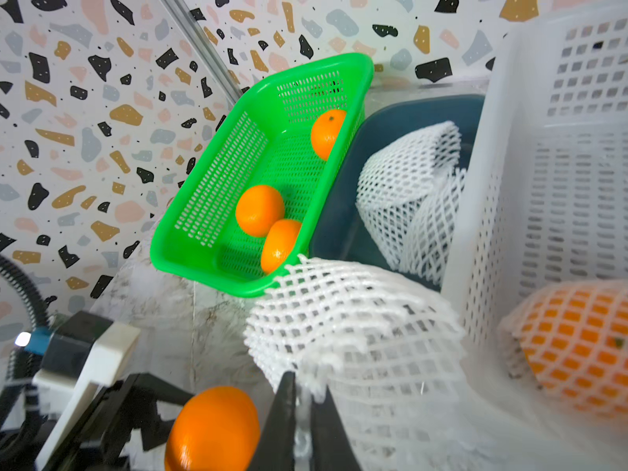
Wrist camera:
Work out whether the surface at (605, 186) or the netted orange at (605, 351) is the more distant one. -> The surface at (605, 186) is deeper.
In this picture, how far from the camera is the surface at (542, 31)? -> 25.8 centimeters from the camera.
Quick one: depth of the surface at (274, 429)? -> 6.7 centimeters or so.
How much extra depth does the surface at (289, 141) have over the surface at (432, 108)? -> I'd say 19.1 centimeters.
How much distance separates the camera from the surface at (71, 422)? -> The depth is 17.9 centimeters.
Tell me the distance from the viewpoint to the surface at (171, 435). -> About 20.9 centimeters from the camera.
